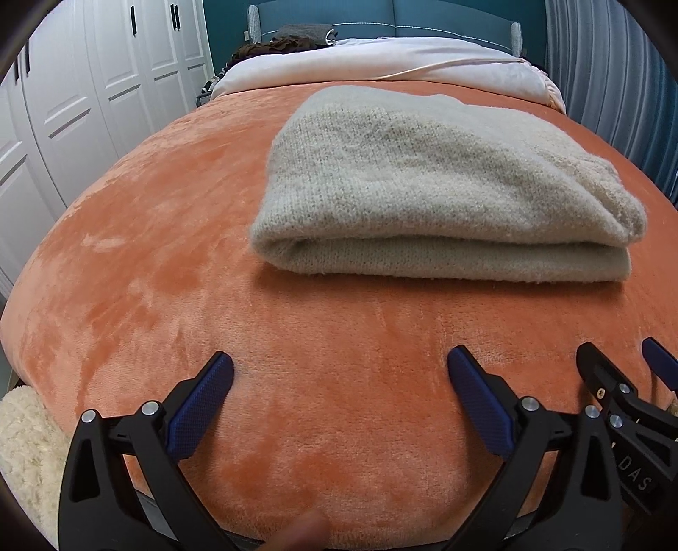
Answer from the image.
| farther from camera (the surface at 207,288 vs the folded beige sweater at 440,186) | the surface at 207,288 |
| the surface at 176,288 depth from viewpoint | 13 cm |
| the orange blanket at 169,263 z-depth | 15 cm |
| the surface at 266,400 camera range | 9 cm |
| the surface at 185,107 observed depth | 127 cm |
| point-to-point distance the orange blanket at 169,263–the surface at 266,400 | 12 cm |
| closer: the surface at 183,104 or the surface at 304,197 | the surface at 304,197 |
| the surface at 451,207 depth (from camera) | 10 cm |
